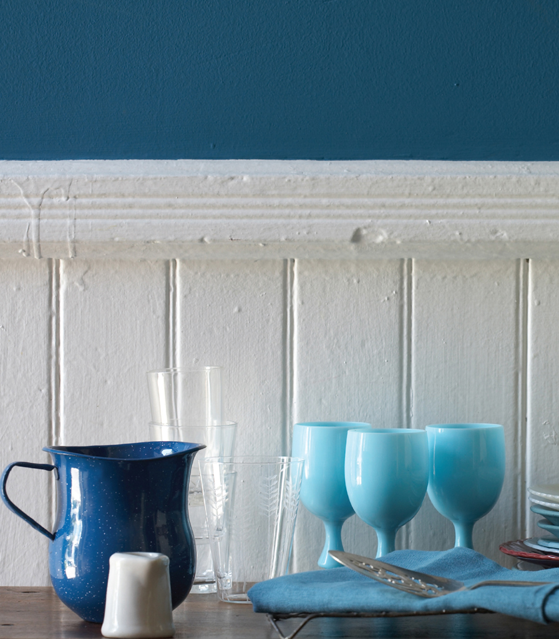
est. distance the etched wheat pattern glass near column 249, row 518 to the silver serving fork near column 413, row 577: 15.1 cm
est. distance the spot at pixel column 42, row 191 to the spot at pixel column 249, row 404: 29.2 cm
est. distance the spot at pixel column 413, row 542 to the light blue goblet near column 324, row 478: 14.2 cm
the silver serving fork distance from viewpoint: 84.9 cm
